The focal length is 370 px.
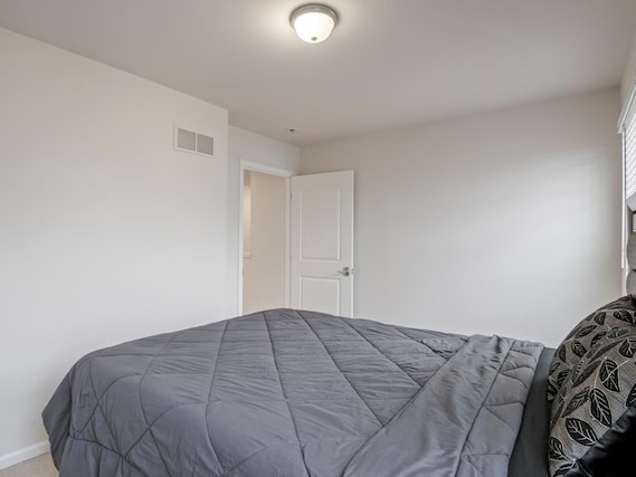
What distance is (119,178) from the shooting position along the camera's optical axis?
8.32 feet

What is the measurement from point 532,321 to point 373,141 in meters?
2.29

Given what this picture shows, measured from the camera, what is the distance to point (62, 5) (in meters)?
1.81

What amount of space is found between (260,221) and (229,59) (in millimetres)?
2779

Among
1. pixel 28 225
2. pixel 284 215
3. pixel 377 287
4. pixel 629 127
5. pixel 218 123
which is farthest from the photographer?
pixel 284 215

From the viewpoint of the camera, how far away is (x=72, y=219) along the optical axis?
2.28 m

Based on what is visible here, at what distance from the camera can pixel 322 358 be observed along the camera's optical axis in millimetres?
1680

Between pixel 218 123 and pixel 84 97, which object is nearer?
pixel 84 97

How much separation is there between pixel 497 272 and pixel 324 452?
9.48 ft

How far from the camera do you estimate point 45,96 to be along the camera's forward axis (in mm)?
2168

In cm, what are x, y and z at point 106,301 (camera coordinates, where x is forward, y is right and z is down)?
(247, -145, 43)

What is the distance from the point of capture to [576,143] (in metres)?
3.01

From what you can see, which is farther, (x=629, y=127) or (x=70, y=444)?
(x=629, y=127)

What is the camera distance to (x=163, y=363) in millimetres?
1537

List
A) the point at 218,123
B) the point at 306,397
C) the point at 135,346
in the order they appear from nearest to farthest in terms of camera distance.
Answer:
the point at 306,397 → the point at 135,346 → the point at 218,123

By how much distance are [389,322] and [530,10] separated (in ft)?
9.41

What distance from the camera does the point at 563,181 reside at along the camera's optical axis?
3.06m

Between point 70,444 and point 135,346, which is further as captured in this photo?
point 135,346

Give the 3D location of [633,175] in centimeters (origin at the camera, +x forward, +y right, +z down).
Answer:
(245, 202, -40)

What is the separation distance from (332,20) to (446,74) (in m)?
1.12

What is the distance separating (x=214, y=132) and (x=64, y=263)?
161 centimetres

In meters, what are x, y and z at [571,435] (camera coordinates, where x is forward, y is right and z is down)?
(0.85, 0.57, 0.44)

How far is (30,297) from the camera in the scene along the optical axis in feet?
6.90
